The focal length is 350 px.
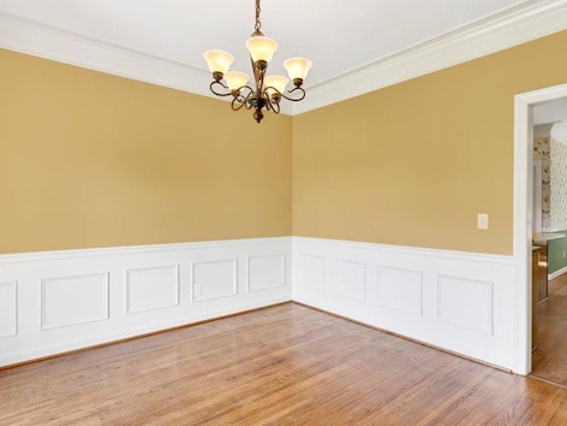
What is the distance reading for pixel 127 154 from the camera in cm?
372

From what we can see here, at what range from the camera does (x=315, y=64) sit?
3.79m

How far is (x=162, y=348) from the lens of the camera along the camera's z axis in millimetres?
3493

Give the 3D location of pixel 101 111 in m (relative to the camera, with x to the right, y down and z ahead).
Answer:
(-1.78, -1.01, 3.58)

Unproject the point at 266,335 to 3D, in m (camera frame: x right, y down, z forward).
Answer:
(-0.17, 1.31, 3.76)

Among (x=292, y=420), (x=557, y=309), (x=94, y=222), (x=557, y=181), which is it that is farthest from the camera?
(x=557, y=181)

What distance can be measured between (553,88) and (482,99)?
53 cm

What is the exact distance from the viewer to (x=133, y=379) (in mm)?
2883

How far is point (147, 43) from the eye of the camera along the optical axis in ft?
11.3

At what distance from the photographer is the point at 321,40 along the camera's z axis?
3219 mm

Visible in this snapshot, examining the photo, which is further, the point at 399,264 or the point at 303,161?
the point at 303,161

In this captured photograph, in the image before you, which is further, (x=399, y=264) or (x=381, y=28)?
(x=399, y=264)

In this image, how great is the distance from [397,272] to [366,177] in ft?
3.72

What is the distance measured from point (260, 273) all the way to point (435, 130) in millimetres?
2802

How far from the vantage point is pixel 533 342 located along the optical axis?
3312 millimetres

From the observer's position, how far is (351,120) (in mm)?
4184

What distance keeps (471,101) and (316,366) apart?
272 cm

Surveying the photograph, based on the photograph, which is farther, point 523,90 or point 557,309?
point 557,309

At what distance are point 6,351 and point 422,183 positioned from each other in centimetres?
406

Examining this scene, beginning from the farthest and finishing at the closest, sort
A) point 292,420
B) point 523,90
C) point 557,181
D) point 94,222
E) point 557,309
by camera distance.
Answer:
point 557,181 > point 557,309 > point 94,222 > point 523,90 > point 292,420

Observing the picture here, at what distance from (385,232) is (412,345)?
1.19 metres

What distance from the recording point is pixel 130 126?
3.74 meters

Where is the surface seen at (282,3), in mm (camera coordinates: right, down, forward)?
(6, -1593, 2640)
